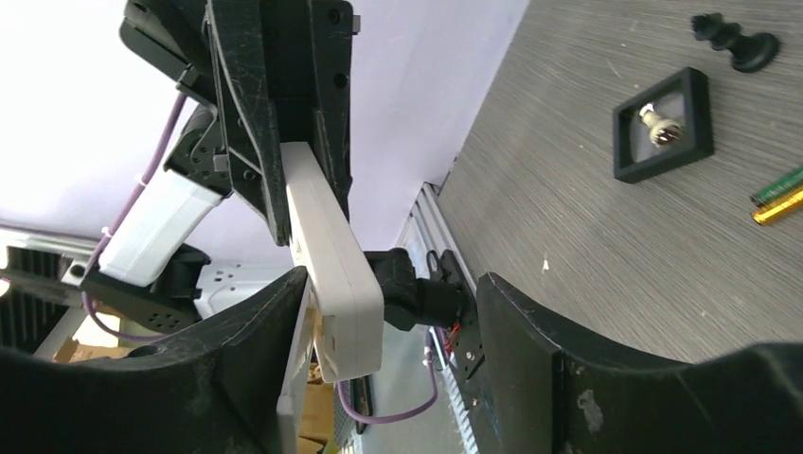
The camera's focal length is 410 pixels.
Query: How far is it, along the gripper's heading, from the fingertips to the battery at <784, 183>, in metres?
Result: 0.089 metres
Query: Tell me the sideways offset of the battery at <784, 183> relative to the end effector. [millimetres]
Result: Right 225 millimetres
